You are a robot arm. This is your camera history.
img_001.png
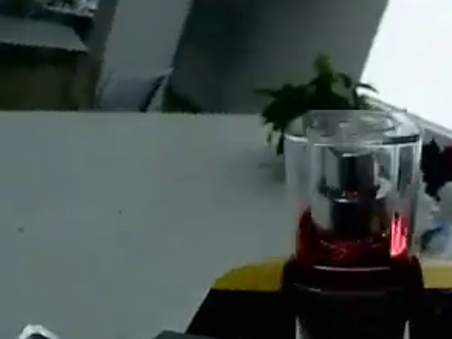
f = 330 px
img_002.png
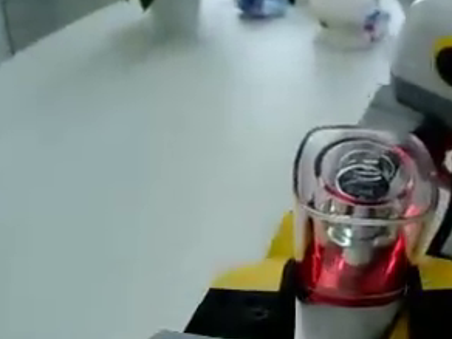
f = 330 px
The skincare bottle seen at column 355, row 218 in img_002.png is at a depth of 8.1 centimetres.
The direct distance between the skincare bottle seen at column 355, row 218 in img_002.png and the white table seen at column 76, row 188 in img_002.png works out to 34.7 centimetres.
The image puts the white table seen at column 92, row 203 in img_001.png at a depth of 67.7 centimetres.
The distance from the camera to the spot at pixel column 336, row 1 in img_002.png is 52.3 centimetres.
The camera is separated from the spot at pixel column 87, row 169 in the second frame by 37.8 centimetres.
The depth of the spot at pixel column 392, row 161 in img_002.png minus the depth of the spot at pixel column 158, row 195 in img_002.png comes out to -24.8 centimetres.
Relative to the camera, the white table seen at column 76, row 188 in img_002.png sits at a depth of 35.6 centimetres.
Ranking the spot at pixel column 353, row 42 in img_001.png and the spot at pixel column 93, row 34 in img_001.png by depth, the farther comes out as the spot at pixel column 93, row 34 in img_001.png.
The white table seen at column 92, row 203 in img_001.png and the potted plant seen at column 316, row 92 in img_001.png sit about 73.1 centimetres from each other.
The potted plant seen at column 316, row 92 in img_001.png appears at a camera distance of 98.1 centimetres.
